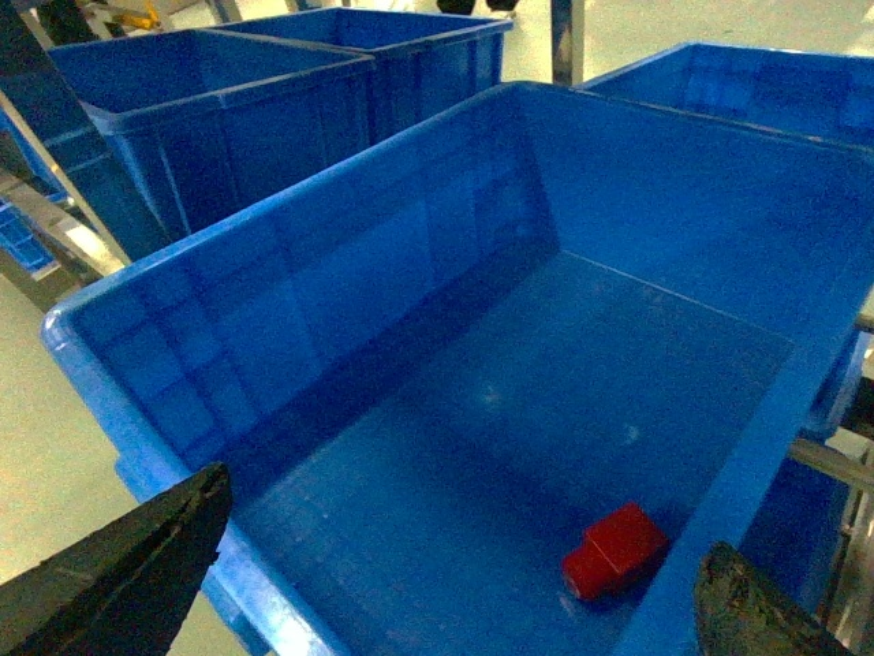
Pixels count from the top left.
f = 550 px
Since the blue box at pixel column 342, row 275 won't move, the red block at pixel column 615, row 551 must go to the left in the image to meet it.
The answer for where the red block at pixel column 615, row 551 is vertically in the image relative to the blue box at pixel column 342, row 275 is down.
